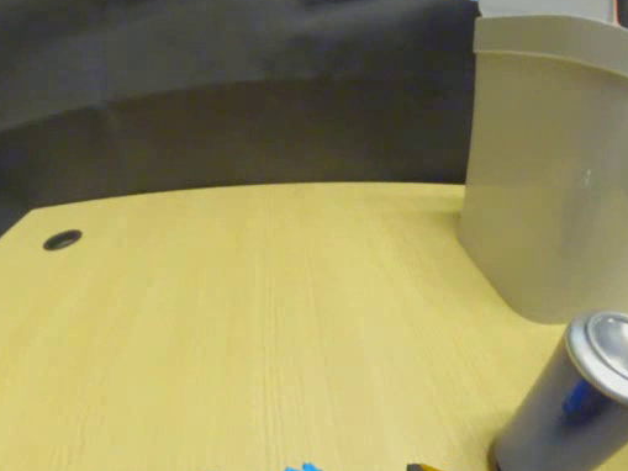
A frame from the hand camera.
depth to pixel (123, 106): 518 mm
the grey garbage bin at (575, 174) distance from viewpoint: 235 mm
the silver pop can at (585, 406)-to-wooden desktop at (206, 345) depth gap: 153 mm
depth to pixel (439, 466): 178 mm
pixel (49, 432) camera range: 185 mm
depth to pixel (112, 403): 215 mm
